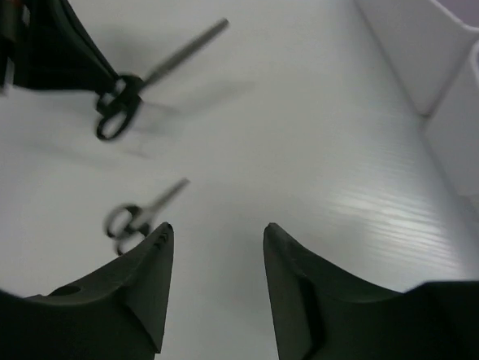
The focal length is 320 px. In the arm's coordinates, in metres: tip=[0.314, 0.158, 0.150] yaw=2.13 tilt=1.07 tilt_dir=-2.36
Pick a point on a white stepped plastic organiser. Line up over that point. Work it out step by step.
White stepped plastic organiser: at (425, 27)
Where the gripper would land: (286, 234)
Gap right in the picture: about 0.107 m
Gap up in the picture: about 0.117 m
Picture right, in the arm's axes = (cos(yaw), sin(yaw)) = (cos(2.13), sin(2.13)) = (-0.531, 0.848)
Picture up, in the arm's axes = (-sin(yaw), cos(yaw)) = (-0.848, -0.531)
Move = gap right * picture right + gap up * picture up = 0.107 * (-0.531, 0.848) + 0.117 * (-0.848, -0.531) = (-0.156, 0.029) m
New position = tip + move = (0.314, 0.158) + (-0.156, 0.029) = (0.158, 0.187) m
Length of the move = sqrt((-0.156)^2 + 0.029^2) = 0.159 m
Lined up before the move (within 0.02 m)? 0.159 >= 0.02, so no
